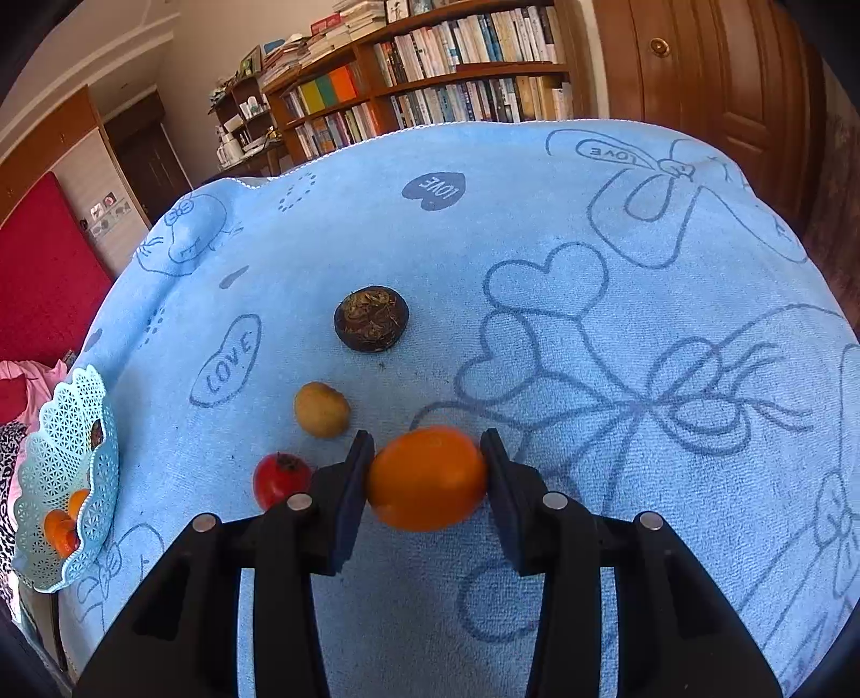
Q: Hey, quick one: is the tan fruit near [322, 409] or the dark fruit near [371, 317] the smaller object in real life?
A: tan fruit
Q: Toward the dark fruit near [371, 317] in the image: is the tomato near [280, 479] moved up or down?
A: up
